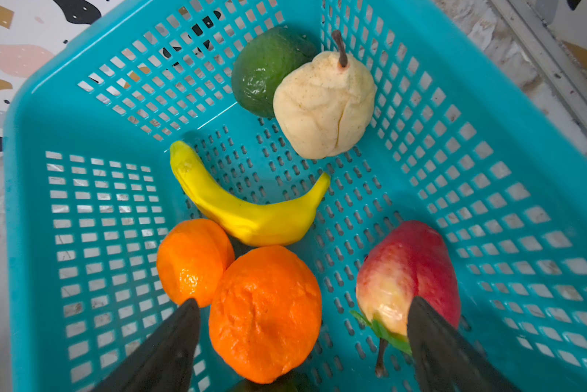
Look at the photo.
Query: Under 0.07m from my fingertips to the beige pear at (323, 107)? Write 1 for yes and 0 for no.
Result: 0
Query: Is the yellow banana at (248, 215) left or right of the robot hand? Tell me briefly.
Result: Left.
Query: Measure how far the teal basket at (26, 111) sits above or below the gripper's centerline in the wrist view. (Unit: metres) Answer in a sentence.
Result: Jog 0.043m up.
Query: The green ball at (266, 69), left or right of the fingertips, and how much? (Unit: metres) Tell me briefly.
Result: 0.026m left, roughly.
